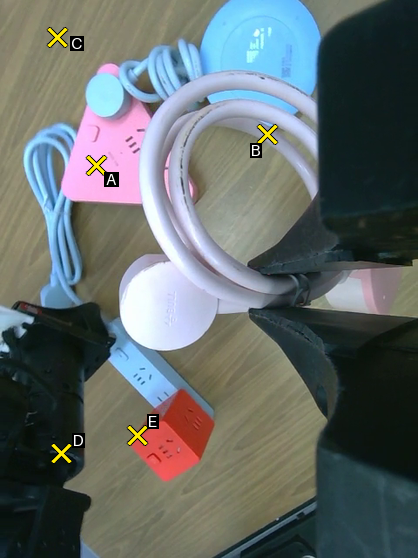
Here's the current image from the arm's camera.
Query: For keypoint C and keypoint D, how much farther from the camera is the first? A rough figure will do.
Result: 11 cm
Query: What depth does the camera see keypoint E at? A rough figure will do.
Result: 37 cm
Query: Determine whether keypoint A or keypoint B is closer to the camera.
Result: keypoint B
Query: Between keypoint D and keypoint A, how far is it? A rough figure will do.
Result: 25 cm
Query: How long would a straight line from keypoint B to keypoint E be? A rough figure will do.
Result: 34 cm
